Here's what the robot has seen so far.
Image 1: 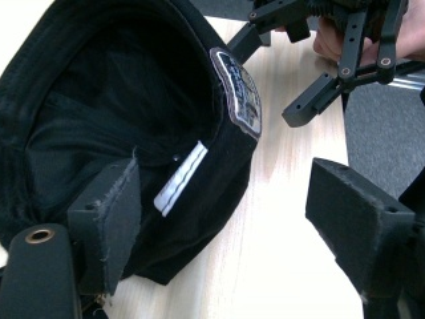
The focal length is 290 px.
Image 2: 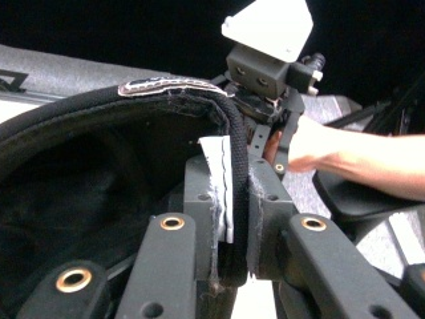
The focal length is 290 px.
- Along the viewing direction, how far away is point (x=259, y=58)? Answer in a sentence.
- The distance between the lens and point (x=259, y=58) is 21.3 cm.
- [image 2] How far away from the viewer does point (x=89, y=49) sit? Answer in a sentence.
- Relative to the camera, point (x=89, y=49) sits at a depth of 134.9 cm.
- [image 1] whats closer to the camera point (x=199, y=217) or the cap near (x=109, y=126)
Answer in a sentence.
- Checking point (x=199, y=217) against the cap near (x=109, y=126), the one with less depth is point (x=199, y=217).
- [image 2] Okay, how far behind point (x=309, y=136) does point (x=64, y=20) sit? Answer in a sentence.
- How much farther point (x=64, y=20) is than point (x=309, y=136) from the camera: 90.6 cm.
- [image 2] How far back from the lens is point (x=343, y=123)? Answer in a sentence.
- Measured from the camera, point (x=343, y=123) is 146.9 cm away.
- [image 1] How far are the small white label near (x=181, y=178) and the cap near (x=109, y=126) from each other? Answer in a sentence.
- The cap near (x=109, y=126) lies at a distance from the small white label near (x=181, y=178) of about 13.7 cm.
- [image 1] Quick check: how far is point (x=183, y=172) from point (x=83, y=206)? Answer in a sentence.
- Point (x=183, y=172) and point (x=83, y=206) sit about 6.0 cm from each other.
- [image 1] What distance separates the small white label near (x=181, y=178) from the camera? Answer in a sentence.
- The camera is separated from the small white label near (x=181, y=178) by 12.4 cm.
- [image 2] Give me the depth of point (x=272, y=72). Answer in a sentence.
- The picture puts point (x=272, y=72) at a depth of 20.8 cm.
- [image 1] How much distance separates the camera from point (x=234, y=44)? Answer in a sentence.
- The picture puts point (x=234, y=44) at a depth of 24.9 cm.
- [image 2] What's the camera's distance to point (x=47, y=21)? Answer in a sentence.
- Point (x=47, y=21) sits 125.6 cm from the camera.
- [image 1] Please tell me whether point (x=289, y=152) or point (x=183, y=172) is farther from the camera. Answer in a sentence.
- Of point (x=289, y=152) and point (x=183, y=172), the one with the larger depth is point (x=289, y=152).
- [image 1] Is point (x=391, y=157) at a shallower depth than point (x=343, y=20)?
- No
